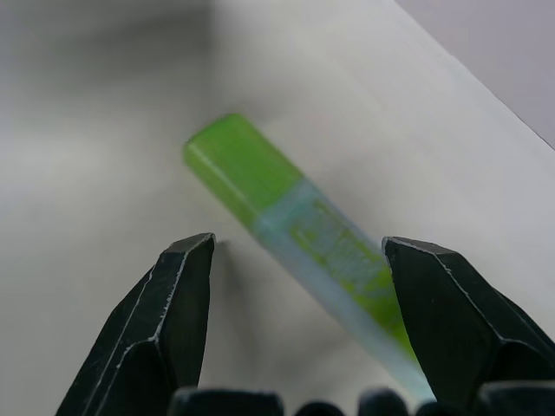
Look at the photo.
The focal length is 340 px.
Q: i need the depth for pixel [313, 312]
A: 10.4 cm
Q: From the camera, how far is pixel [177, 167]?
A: 11.6 cm
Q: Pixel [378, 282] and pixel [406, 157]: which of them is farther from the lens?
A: pixel [406, 157]
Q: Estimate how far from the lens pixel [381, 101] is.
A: 15.4 cm
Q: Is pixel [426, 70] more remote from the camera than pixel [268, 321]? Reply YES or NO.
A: YES
